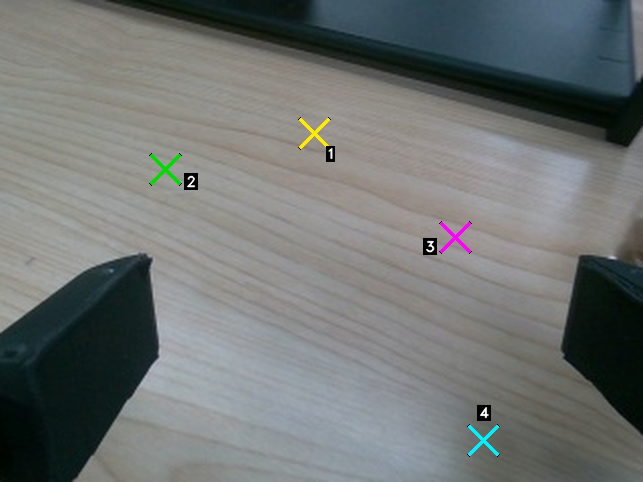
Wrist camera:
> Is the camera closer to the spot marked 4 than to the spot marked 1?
Yes.
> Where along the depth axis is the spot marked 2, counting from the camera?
About 6.9 in.
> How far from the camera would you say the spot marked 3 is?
About 6.2 in.
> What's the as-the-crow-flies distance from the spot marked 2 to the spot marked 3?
About 4.5 in.
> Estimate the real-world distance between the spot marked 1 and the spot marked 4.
About 5.3 in.
